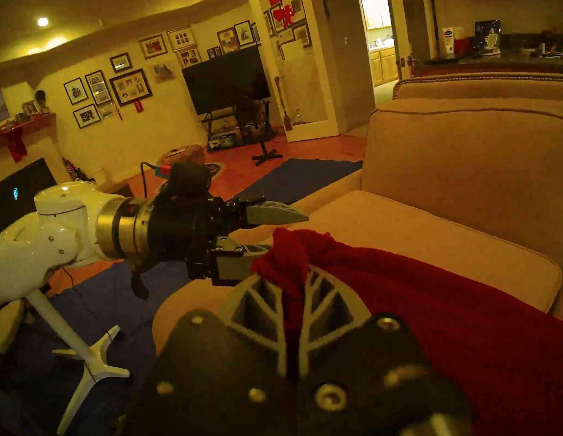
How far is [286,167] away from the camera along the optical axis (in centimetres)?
294.0

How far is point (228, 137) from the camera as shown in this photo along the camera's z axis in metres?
4.563

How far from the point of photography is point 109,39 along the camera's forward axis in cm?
359.8

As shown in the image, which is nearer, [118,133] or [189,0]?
[189,0]

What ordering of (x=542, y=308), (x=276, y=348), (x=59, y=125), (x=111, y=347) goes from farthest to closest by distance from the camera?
(x=59, y=125) → (x=111, y=347) → (x=542, y=308) → (x=276, y=348)

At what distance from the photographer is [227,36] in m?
4.191

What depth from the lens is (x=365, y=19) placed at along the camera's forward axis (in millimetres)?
3021

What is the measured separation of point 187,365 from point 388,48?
13.589ft

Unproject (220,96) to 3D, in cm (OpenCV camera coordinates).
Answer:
(-104.2, -202.6, 426.7)

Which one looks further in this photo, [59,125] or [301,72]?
[59,125]

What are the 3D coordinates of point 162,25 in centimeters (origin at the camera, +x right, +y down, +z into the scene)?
(-201.6, -318.2, 388.7)

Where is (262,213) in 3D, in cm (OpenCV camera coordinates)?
(-2.4, -0.6, 33.8)

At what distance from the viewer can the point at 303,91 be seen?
138.07 inches

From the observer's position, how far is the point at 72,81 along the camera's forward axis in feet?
11.729

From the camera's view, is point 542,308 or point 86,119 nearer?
point 542,308

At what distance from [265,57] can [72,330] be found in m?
3.991

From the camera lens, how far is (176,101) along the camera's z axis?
4.435 metres

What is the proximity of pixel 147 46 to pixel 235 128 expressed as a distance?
1.994 meters

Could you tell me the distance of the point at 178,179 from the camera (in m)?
0.268

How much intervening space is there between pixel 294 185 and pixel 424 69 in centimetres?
141.3

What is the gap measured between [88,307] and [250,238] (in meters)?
1.665

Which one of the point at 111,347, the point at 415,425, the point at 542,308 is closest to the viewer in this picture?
the point at 415,425
